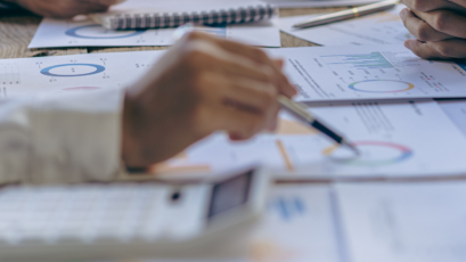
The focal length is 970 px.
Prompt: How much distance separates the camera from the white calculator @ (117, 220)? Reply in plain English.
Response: In this image, the depth of the white calculator @ (117, 220) is roughly 587 millimeters.

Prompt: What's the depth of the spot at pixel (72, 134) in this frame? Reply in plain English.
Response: Judging by eye, the spot at pixel (72, 134) is 639 millimeters from the camera.

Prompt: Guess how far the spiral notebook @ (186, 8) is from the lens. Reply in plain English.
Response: Along the camera's viewing axis, the spiral notebook @ (186, 8) is 986 millimeters out.

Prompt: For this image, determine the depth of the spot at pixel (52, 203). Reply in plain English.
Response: The distance from the camera to the spot at pixel (52, 203) is 599 millimeters.

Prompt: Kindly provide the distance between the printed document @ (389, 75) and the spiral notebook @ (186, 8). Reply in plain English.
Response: Straight-line distance, the printed document @ (389, 75) to the spiral notebook @ (186, 8): 269 millimeters.

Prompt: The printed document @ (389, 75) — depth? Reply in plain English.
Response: The camera depth at the printed document @ (389, 75) is 803 millimeters.

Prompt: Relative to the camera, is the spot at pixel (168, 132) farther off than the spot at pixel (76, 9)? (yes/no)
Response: no

